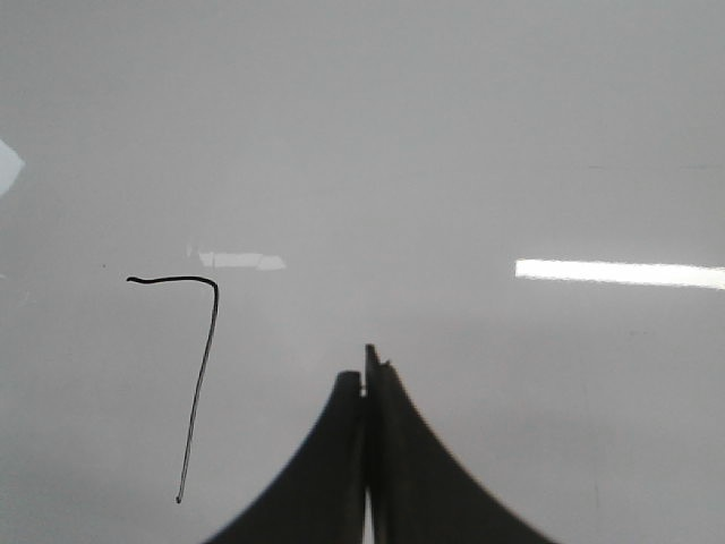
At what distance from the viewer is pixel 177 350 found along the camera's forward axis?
440mm

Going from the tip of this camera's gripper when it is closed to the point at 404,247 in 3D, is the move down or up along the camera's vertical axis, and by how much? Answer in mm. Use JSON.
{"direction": "up", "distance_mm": 40}

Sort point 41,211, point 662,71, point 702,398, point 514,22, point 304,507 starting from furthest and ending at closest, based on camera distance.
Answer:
point 41,211
point 514,22
point 662,71
point 702,398
point 304,507

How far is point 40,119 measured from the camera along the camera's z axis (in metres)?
0.52

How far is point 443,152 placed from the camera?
0.39m

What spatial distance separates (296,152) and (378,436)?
36.3cm

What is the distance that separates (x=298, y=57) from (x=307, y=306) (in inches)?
7.69

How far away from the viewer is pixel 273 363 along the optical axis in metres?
0.41

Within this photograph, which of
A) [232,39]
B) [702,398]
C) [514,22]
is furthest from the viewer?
[232,39]

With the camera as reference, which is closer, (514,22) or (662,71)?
(662,71)

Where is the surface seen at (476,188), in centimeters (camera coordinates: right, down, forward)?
(7.9, -4.7, 37.7)

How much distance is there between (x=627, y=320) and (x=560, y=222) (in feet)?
0.23

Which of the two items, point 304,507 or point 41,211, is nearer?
point 304,507

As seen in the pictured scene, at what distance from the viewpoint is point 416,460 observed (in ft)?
0.26

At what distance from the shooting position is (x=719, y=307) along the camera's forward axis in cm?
31.9

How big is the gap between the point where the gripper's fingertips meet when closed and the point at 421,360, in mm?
261

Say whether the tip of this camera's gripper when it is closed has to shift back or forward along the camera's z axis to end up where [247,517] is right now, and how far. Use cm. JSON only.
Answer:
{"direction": "back", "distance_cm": 5.0}

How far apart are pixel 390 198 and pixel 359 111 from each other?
72 millimetres

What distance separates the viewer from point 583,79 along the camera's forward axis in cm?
36.4

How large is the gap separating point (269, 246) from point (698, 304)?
285 millimetres

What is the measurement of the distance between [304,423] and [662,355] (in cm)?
23.3

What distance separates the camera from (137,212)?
471 mm

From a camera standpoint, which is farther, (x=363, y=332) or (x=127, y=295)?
(x=127, y=295)

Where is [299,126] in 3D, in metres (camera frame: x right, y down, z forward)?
(-0.046, -0.102, 0.430)

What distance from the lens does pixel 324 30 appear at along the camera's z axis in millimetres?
434

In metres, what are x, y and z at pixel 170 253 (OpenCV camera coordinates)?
(-0.153, -0.005, 0.455)

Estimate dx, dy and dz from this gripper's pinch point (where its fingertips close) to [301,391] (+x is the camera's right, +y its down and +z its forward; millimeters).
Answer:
(-44, 63, 282)
